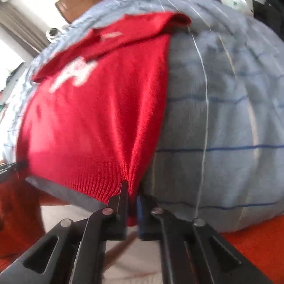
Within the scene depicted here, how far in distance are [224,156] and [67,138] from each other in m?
0.183

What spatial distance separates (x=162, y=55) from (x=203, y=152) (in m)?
0.134

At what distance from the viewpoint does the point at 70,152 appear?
155 mm

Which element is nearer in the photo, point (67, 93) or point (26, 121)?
point (67, 93)

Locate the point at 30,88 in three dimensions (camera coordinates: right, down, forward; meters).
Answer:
(-0.426, -0.218, 0.361)

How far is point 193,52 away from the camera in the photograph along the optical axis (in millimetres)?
165

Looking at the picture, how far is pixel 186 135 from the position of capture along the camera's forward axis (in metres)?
0.125

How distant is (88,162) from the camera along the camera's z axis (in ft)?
0.474

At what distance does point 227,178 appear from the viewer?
102 mm

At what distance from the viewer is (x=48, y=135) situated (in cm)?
17.7

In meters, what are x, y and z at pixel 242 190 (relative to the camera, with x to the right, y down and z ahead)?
(0.094, 0.042, 0.093)

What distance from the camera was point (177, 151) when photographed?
0.124m

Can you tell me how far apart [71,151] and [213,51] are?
0.840 ft

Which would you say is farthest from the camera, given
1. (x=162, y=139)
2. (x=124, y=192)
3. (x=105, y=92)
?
(x=105, y=92)

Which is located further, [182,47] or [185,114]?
[182,47]

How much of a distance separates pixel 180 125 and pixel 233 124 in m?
0.058

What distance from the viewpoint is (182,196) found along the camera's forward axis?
11.6cm
